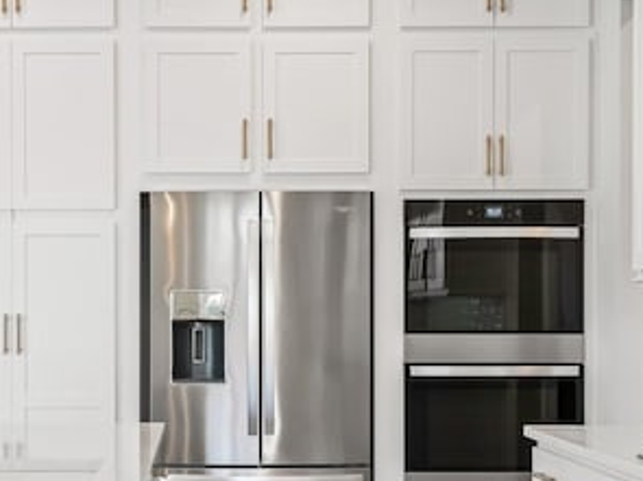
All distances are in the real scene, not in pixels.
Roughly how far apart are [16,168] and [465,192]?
5.90 feet

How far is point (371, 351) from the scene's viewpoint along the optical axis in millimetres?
4453

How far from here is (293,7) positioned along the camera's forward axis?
451 cm

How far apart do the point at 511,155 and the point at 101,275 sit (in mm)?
1705

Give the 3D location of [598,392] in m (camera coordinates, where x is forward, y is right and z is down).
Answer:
(4.50, 1.10, 0.61)

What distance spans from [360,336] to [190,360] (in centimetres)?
68

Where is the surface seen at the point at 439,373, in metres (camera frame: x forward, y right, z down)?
(4.45, 0.47, 0.53)

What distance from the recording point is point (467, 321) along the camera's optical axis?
448 cm

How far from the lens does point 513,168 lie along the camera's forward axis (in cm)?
452

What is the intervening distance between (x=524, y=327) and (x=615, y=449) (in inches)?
67.2

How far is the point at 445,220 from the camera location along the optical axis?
177 inches

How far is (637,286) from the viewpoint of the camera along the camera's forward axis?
14.3 feet

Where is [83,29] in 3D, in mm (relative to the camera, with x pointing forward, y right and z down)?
(4443, -952, -845)

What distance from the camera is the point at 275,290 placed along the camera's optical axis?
4381 mm

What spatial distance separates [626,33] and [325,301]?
1.55 metres

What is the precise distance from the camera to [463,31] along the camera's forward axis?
4566 millimetres

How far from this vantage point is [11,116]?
14.4 ft

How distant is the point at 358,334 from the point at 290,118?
2.97 feet
